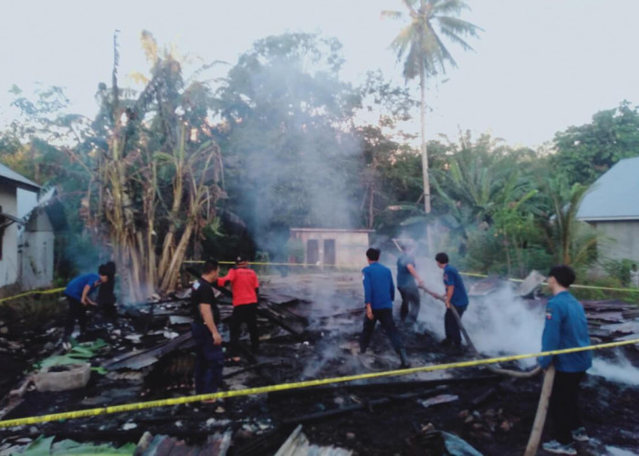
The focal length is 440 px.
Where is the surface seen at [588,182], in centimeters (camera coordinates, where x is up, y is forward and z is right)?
(223, 2166, 1325)

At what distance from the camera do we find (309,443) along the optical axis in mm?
4008

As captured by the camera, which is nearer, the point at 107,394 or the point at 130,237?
the point at 107,394

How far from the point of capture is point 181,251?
1202 centimetres

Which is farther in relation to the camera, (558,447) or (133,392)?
(133,392)

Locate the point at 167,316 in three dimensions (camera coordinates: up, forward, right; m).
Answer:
(-1.81, 9.05, -3.13)

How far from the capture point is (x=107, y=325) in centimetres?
877

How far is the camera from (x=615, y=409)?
482 cm

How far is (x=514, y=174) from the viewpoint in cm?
1489

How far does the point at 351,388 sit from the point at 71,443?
2.98 metres

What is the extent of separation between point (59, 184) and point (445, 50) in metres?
17.9

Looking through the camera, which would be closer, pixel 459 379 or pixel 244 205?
pixel 459 379

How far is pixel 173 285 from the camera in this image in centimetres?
1191

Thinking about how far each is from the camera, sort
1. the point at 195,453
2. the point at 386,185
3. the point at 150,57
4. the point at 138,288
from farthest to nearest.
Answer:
the point at 386,185 > the point at 150,57 > the point at 138,288 > the point at 195,453

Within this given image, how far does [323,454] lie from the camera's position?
373 cm

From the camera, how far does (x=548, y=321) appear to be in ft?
12.9

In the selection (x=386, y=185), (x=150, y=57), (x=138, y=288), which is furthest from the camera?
(x=386, y=185)

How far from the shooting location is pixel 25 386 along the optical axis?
222 inches

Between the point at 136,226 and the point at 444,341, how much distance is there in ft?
27.0

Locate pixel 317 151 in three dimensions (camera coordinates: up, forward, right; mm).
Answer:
(3848, 22188, -115)

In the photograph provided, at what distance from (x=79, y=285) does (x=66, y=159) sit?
959cm

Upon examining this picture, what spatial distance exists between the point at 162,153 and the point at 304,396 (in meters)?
8.38

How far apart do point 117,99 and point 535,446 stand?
11565 millimetres
